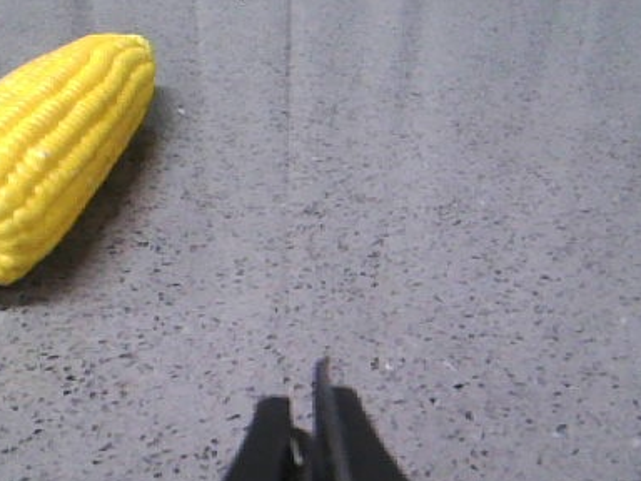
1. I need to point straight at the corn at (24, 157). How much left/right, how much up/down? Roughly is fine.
85 millimeters left, 4 millimeters up
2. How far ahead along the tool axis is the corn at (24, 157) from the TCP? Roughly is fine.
142 millimeters
